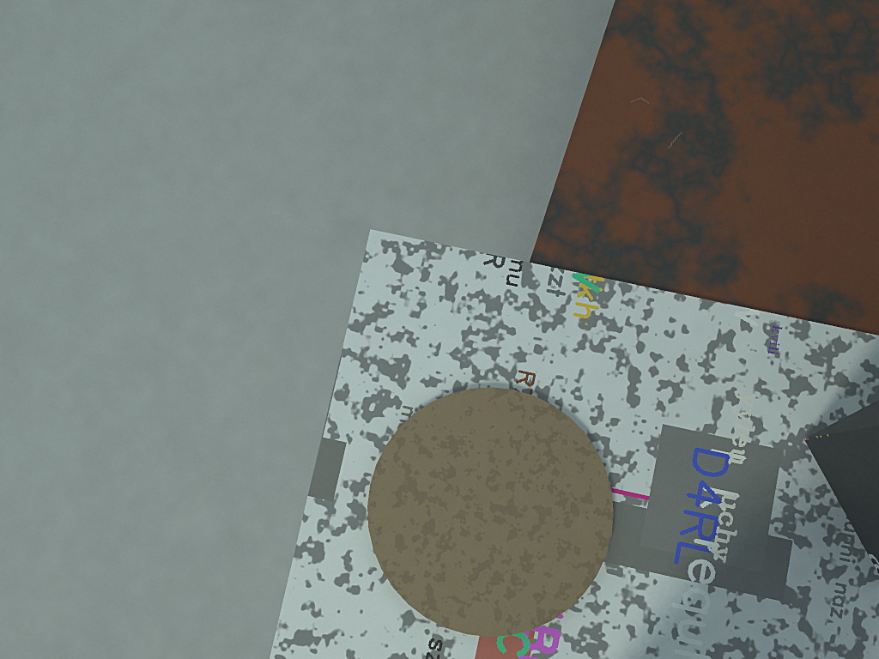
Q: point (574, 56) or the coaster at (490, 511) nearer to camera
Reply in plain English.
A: Out of point (574, 56) and the coaster at (490, 511), closest to the camera is the coaster at (490, 511).
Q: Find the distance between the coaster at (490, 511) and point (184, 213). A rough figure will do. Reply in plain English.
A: Measured in 3D, the distance from the coaster at (490, 511) to point (184, 213) is 817 millimetres.
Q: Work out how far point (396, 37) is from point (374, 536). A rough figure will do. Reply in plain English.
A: Between point (396, 37) and point (374, 536), the distance is 862 millimetres.
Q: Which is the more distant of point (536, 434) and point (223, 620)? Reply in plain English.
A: As for point (536, 434) and point (223, 620), the farther away is point (223, 620).
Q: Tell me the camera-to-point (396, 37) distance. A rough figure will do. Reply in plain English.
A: From the lens, point (396, 37) is about 1143 millimetres away.
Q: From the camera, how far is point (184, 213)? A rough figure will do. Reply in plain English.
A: The depth of point (184, 213) is 1116 millimetres.
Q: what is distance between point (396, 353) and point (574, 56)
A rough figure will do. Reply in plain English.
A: Taking depth into account, point (396, 353) and point (574, 56) are 823 millimetres apart.
